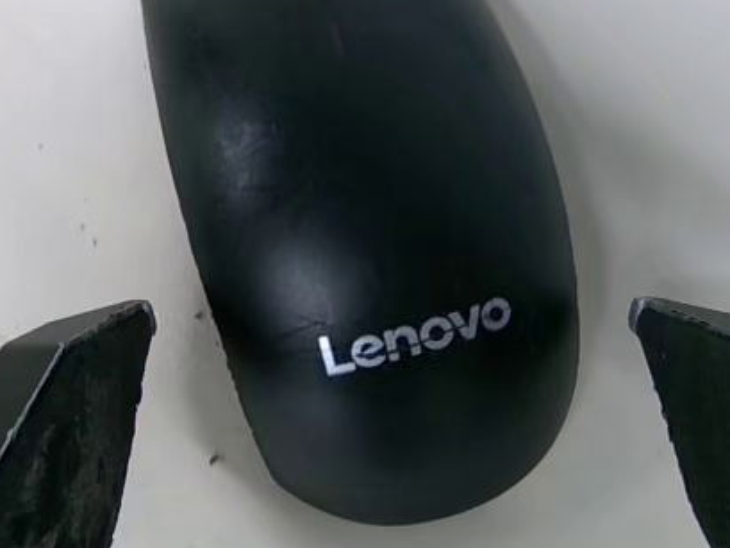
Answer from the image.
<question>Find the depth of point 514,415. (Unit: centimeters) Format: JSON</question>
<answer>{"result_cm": 9.7}</answer>
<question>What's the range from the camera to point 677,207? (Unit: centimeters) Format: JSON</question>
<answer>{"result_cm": 11.9}</answer>
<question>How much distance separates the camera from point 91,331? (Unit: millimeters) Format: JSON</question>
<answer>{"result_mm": 80}</answer>
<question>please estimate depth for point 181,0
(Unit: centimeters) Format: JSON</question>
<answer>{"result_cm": 11.3}</answer>
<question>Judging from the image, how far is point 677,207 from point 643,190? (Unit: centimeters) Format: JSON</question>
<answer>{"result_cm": 0.6}</answer>
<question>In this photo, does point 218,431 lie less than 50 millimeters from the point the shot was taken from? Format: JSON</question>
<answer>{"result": false}</answer>
